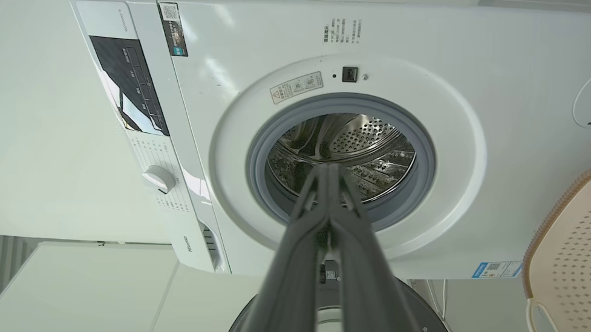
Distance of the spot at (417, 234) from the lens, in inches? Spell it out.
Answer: Twenty-five inches
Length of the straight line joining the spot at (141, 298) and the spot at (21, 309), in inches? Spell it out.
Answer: Twenty-three inches
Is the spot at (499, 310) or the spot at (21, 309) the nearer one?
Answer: The spot at (499, 310)
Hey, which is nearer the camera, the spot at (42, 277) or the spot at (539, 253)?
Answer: The spot at (539, 253)
